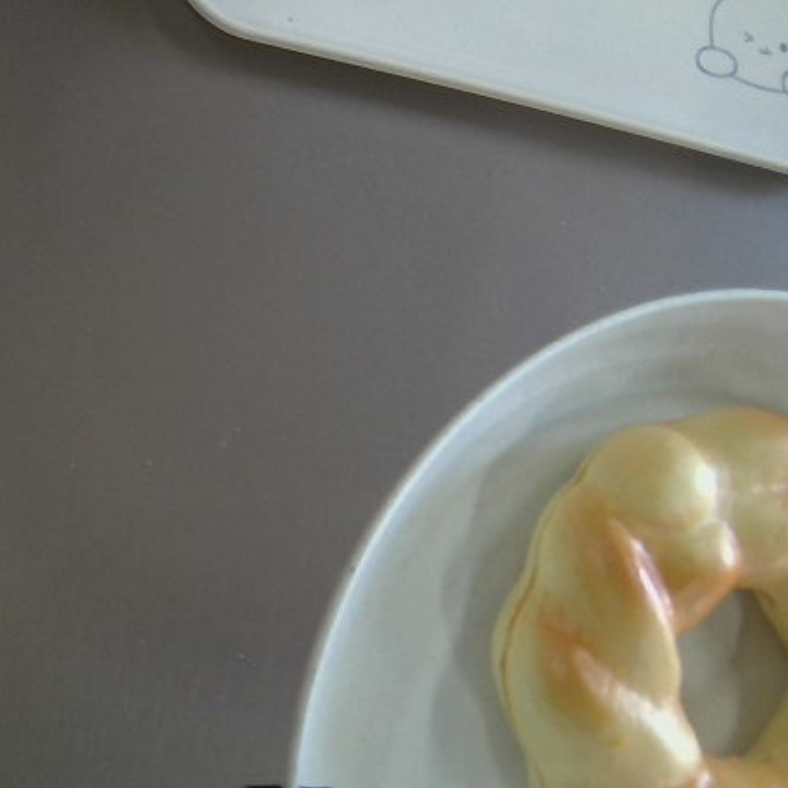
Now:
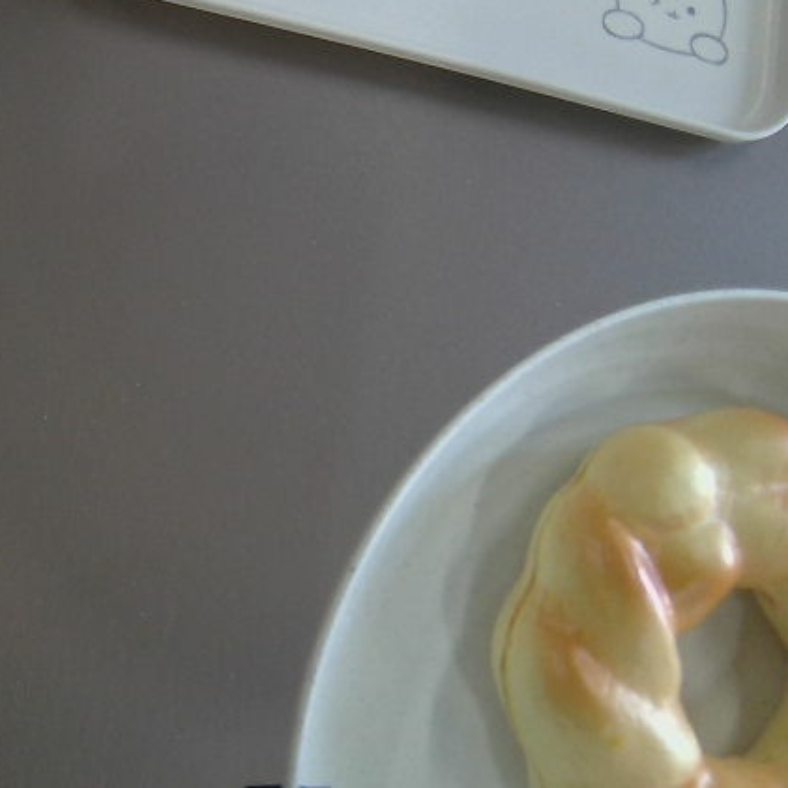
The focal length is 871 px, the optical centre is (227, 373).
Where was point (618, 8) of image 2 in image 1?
[712, 45]
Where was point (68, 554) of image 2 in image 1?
[174, 594]
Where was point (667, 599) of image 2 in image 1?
moved
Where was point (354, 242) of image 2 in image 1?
[450, 284]
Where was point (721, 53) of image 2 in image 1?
out of view
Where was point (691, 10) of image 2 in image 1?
[783, 46]
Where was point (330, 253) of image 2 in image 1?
[426, 296]
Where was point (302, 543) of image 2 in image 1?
hidden
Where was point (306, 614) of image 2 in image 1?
hidden
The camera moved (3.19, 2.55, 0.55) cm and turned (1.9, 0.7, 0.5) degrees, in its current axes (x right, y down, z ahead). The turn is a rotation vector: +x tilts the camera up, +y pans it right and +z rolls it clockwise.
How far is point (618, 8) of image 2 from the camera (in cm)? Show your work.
Match in image 1: (712, 45)
Lens distortion: small
Corrected for the turn = (712, 45) rotated by (-1.9, -0.7, -0.5) degrees = (690, 76)
Parallax in x = 690 − 618 = 72 px
Pixels from centre = 690 − 227 = 463 px
Depth = (focal length × move right − pixels from centre × move ahead) ÷ parallax = (871 × 3.19 − 463 × 0.55) ÷ 72 = (2778.49 − 254.65) ÷ 72 = 2523.84 ÷ 72 = 35.1 cm
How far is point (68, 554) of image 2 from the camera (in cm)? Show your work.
Match in image 1: (174, 594)
Lens distortion: small
Corrected for the turn = (174, 594) rotated by (-1.9, -0.7, -0.5) degrees = (165, 626)
Parallax in x = 165 − 68 = 97 px
Pixels from centre = 165 − 227 = -62 px
Depth = (focal length × move right − pixels from centre × move ahead) ÷ parallax = (871 × 3.19 − (-62) × 0.55) ÷ 97 = (2778.49 − (-34.1)) ÷ 97 = 2812.59 ÷ 97 = 29.0 cm
